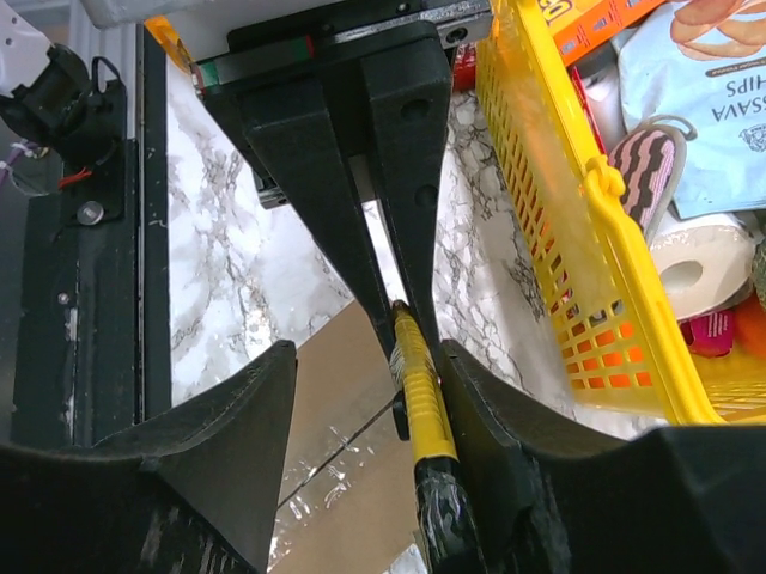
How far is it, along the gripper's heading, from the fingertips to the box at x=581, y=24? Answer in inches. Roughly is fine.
12 inches
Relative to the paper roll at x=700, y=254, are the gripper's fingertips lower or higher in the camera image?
lower
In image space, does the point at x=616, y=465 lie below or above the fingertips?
below
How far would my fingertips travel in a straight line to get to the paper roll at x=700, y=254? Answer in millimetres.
321 millimetres
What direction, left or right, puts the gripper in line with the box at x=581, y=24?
right
